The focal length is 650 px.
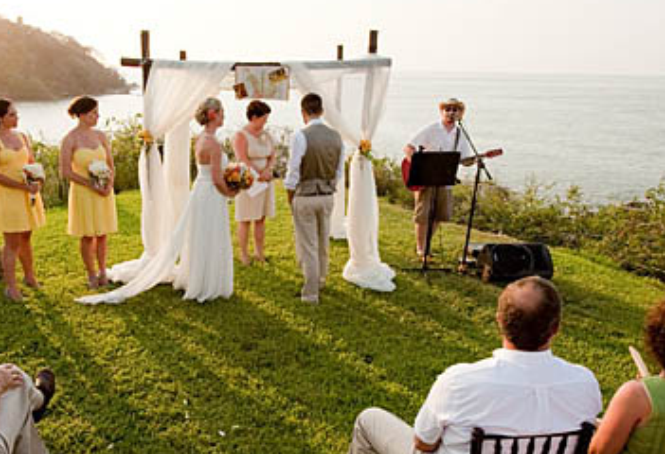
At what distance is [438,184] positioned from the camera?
816cm

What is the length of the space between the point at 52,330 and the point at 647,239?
8.35 meters

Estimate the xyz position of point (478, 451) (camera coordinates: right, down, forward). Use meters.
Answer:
(0.54, 0.85, 2.48)

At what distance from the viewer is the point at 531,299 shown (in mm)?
2721

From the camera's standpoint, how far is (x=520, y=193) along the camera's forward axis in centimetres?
1485

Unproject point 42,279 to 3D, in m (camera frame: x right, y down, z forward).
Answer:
(-3.40, 0.61, 7.27)

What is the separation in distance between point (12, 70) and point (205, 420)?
2037 centimetres

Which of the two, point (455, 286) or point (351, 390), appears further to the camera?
point (455, 286)

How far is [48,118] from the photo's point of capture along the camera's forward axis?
17290 mm

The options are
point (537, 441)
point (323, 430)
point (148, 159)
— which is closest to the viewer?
point (537, 441)

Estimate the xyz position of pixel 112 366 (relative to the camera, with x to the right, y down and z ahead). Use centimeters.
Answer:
(-183, 116, 518)

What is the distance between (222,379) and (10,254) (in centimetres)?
309

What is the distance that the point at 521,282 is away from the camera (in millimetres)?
2881

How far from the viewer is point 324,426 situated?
4.48 metres

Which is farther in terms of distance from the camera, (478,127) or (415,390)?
(478,127)

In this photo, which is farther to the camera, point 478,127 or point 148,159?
point 478,127

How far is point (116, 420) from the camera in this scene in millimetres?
4324

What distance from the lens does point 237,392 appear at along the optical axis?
4.87 m

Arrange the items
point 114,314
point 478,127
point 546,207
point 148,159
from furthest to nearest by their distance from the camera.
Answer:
point 478,127
point 546,207
point 148,159
point 114,314

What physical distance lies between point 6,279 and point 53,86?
1721 centimetres

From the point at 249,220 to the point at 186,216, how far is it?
1476mm

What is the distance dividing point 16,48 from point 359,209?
1911 centimetres

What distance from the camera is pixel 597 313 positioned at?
7349 mm
